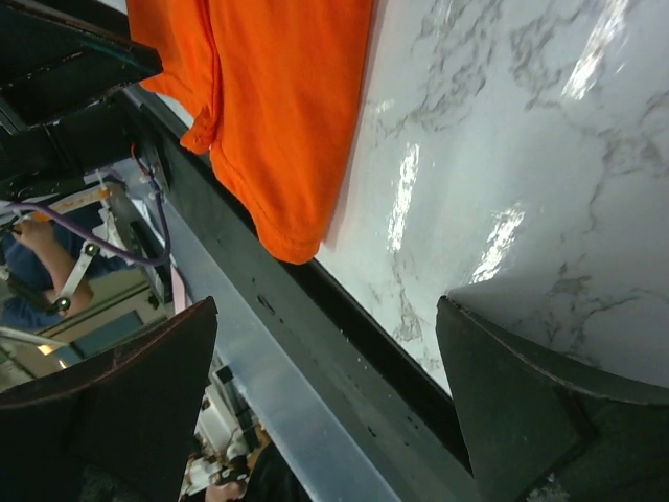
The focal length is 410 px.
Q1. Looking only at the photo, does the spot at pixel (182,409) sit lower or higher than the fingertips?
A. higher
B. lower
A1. B

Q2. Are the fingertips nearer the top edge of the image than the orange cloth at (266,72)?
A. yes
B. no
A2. B

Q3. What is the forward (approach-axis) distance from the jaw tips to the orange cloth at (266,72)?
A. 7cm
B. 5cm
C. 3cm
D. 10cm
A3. A

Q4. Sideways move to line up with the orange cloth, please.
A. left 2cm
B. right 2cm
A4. A

